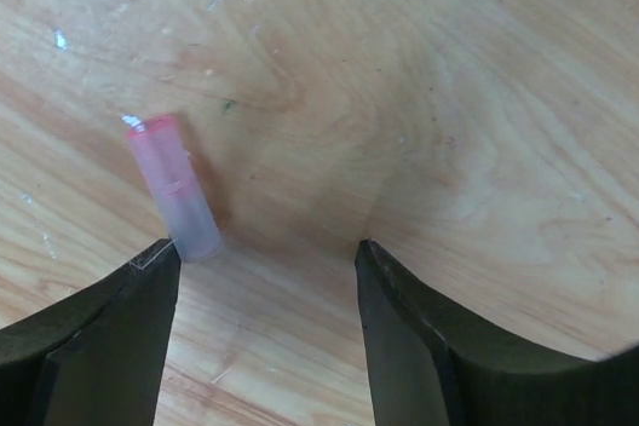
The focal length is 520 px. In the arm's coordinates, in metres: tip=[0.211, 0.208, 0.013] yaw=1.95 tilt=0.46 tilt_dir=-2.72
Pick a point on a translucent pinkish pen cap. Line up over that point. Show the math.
Translucent pinkish pen cap: pixel (156, 145)
Spot straight below the gripper: (269, 249)
Offset right in the image: about -0.029 m
Offset up in the image: about 0.032 m
Image right, in the arm's axes = (cos(yaw), sin(yaw)) = (cos(1.95), sin(1.95)) = (-0.370, 0.929)
Image up, in the arm's axes = (-sin(yaw), cos(yaw)) = (-0.929, -0.370)
Move = offset right * image right + offset up * image up = -0.029 * (-0.370, 0.929) + 0.032 * (-0.929, -0.370) = (-0.019, -0.039) m
Target = tip + move = (0.211, 0.208) + (-0.019, -0.039) = (0.192, 0.169) m
Length of the move = sqrt((-0.019)^2 + (-0.039)^2) = 0.043 m
Lined up to begin with (within 0.02 m)? 0.043 >= 0.02, so no
